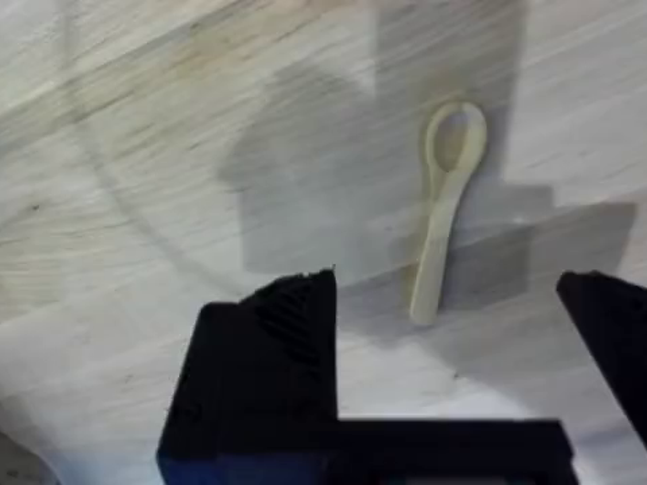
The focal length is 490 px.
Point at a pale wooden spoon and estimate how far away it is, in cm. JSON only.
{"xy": [450, 174], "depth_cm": 22.0}
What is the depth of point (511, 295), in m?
0.248
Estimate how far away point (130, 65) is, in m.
0.208
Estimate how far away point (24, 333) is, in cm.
27.5
